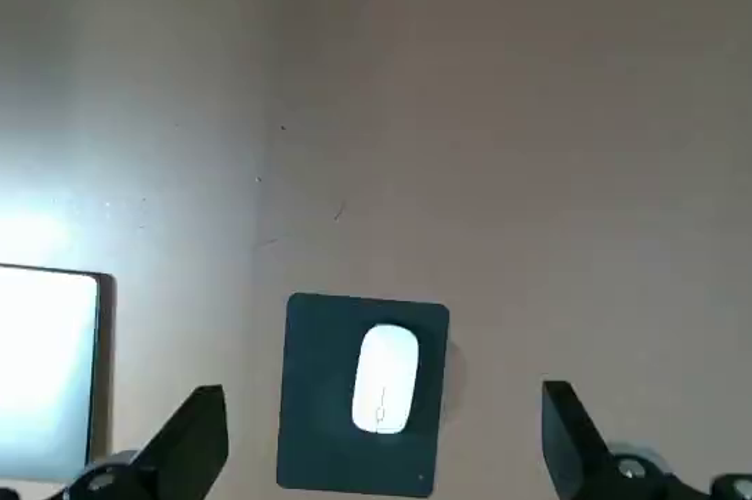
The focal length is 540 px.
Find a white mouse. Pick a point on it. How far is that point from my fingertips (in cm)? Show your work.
Where the fingertips would meet: pixel (388, 385), depth ≈ 15.6 cm
White mouse: pixel (390, 347), depth ≈ 51.7 cm
Forward = object depth - fingertip depth = 51.7 - 15.6 = 36.1 cm
Right of the fingertips ≈ -1.8 cm
Down from the fingertips ≈ 8.9 cm
Distance = √(forward² + right² + down²) = √(36.1² + (-1.8)² + 8.9²) = 37.2 cm
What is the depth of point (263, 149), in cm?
52.8
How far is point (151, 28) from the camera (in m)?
0.517
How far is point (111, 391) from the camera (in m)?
0.543
